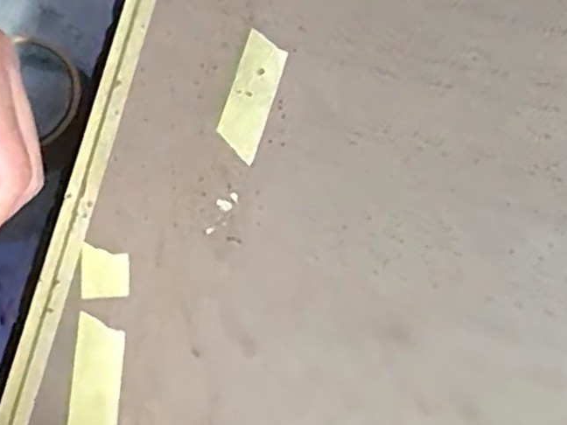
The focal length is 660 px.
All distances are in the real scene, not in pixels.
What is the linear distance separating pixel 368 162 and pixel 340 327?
0.07m

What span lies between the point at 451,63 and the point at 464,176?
0.183 feet

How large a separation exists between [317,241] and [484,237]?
0.07 metres

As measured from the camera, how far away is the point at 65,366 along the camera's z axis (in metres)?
0.27

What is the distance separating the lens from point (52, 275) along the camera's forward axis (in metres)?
0.28

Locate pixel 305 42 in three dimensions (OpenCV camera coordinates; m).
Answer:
(0.010, -0.079, 0.306)

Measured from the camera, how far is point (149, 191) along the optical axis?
29.0 centimetres

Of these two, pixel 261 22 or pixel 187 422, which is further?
pixel 261 22

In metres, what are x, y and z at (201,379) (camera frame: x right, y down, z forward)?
(-0.034, 0.070, 0.273)

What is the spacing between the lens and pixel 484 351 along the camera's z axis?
0.28 metres

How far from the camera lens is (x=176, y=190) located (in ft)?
0.95

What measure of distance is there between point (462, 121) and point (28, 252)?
0.896 feet

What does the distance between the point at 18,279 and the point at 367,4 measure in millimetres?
265

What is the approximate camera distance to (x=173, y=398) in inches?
10.67

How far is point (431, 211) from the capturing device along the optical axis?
29.0cm

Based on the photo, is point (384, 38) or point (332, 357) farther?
point (384, 38)

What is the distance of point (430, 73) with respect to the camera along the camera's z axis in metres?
0.31

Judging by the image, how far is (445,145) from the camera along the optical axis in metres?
0.30

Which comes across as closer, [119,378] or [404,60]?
[119,378]

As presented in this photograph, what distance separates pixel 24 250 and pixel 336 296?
22.5cm

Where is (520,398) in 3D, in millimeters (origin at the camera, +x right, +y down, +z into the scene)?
(98, 77, 273)
